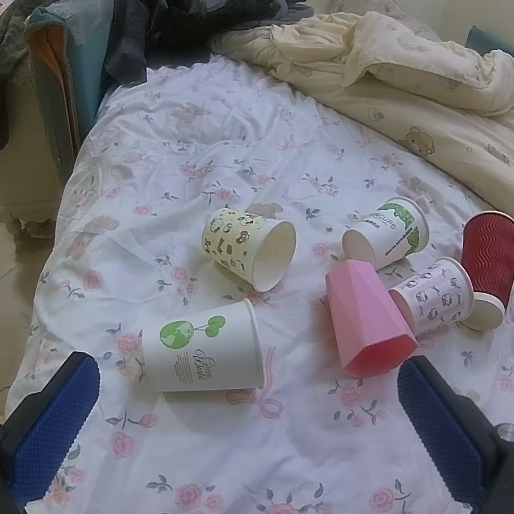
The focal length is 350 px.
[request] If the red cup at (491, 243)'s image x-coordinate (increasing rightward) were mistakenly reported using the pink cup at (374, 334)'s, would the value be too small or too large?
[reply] too small
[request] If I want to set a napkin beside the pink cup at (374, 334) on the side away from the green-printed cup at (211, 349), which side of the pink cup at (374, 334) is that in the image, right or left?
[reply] right
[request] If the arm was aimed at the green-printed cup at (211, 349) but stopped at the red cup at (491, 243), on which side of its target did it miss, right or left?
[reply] right
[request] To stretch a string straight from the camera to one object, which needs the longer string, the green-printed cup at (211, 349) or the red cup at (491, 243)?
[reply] the red cup
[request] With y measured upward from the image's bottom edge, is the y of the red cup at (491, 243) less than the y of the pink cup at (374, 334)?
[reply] no
